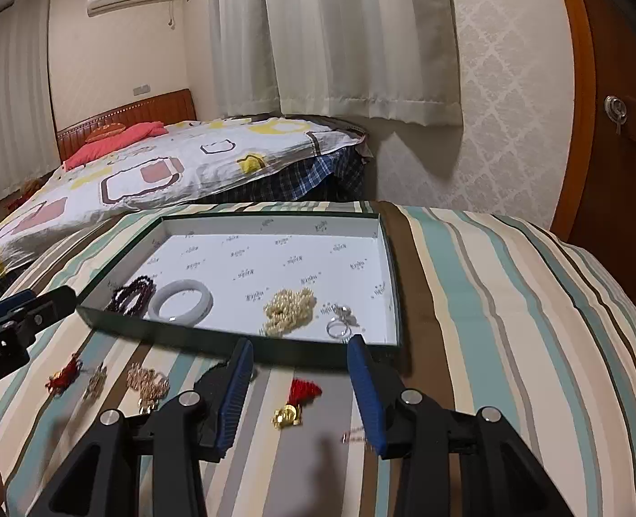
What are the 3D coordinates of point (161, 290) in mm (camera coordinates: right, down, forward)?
(-172, 33, 268)

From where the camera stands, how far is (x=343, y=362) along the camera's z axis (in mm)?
194

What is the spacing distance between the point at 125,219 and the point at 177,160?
349 mm

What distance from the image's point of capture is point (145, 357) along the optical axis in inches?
8.09

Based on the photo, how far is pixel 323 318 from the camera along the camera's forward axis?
0.815 ft

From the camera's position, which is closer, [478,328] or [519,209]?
[478,328]

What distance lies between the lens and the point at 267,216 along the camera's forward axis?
1.211 feet

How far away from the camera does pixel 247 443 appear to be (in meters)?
0.150

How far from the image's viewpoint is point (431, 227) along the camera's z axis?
375mm

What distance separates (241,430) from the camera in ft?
0.518

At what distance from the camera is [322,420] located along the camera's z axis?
16.6 centimetres

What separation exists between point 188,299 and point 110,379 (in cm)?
12.2

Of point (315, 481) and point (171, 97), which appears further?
point (171, 97)

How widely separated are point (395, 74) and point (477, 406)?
872 millimetres

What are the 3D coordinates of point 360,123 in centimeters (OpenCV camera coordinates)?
(17.1, -52.7, 98.0)

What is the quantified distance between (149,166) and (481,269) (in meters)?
0.891

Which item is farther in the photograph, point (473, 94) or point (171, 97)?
point (171, 97)
